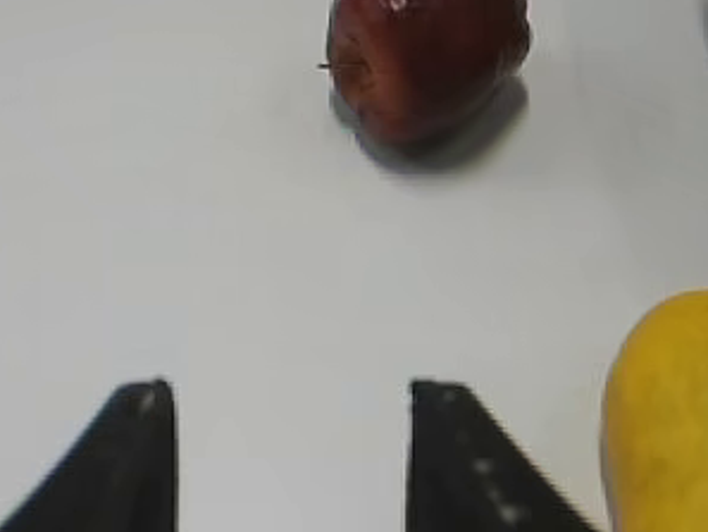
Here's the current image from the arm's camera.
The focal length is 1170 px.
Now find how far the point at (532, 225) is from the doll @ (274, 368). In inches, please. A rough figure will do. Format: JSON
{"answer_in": null}
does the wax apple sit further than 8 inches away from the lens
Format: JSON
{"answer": true}
